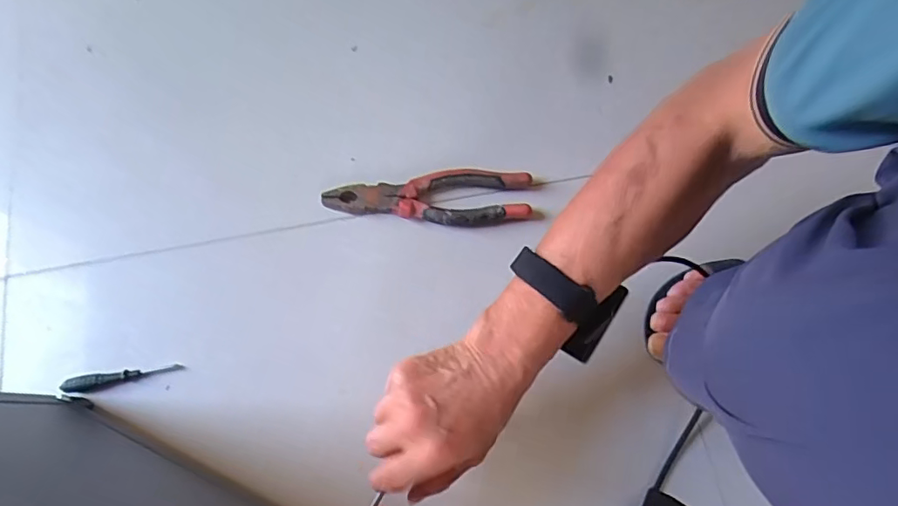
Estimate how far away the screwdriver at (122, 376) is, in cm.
46.9
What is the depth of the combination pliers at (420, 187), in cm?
52.3
